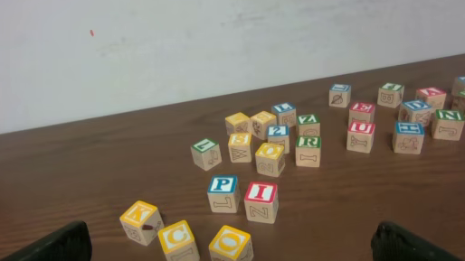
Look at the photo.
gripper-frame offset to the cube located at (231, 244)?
right 3 mm; down 131 mm; forward 122 mm
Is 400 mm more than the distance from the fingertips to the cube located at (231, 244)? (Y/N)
Y
